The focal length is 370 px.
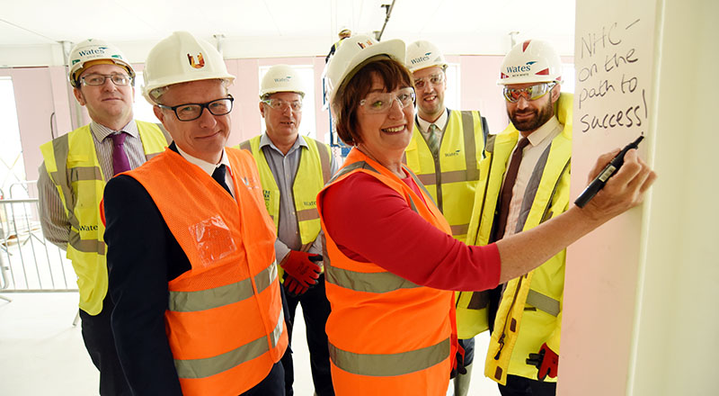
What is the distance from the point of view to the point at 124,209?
1032 millimetres

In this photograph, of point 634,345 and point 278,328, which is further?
point 278,328

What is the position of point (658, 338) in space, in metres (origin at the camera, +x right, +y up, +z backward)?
(0.57, -0.27, -0.72)

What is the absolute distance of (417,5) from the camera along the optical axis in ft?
20.0

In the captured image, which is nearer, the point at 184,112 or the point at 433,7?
the point at 184,112

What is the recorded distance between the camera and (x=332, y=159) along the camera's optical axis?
2619 mm

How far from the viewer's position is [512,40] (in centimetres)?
810

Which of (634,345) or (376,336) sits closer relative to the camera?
(634,345)

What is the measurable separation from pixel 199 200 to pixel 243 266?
264 millimetres

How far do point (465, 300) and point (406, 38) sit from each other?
7.03m

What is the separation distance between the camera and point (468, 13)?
6.63 meters

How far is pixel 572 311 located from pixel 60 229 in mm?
2440

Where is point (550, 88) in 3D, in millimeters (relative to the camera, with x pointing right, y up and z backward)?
(891, 510, -1746)

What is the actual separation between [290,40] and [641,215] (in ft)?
27.0

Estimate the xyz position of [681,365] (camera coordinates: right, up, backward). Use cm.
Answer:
(62, -32, -72)

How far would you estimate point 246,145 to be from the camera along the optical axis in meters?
2.53

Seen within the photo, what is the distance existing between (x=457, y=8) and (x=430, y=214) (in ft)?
20.7

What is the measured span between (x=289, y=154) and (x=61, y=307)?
3716 mm

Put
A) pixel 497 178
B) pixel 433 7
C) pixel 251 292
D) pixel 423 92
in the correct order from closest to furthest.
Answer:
pixel 251 292 → pixel 497 178 → pixel 423 92 → pixel 433 7

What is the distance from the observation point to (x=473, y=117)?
7.67 feet

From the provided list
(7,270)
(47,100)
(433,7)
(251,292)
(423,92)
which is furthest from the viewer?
(47,100)

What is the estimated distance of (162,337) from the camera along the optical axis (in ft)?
3.59

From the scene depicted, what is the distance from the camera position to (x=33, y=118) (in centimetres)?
803
